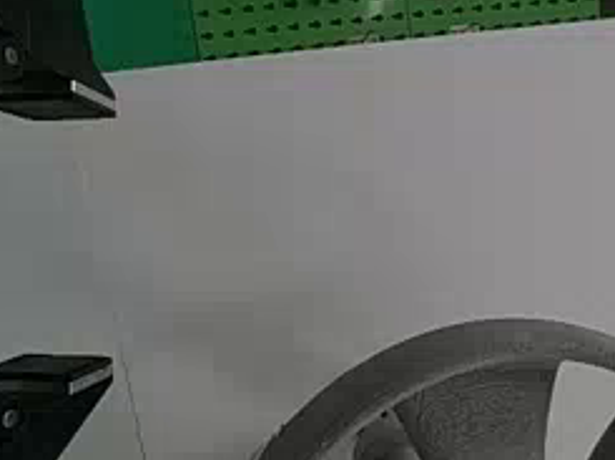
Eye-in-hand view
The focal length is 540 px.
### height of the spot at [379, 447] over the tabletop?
73 mm

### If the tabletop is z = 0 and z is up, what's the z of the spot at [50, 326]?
0 mm

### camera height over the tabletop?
431 mm

